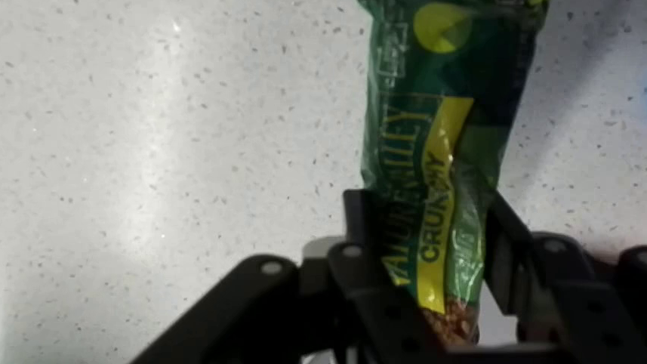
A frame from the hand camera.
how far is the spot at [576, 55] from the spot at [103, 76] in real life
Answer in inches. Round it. Looks like 8 in.
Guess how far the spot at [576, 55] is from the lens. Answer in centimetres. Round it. Somewhere near 22 cm.
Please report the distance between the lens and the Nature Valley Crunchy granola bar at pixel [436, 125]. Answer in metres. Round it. I'd estimate 0.14 m.
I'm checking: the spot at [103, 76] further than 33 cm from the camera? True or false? false
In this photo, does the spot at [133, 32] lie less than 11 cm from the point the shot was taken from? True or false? false
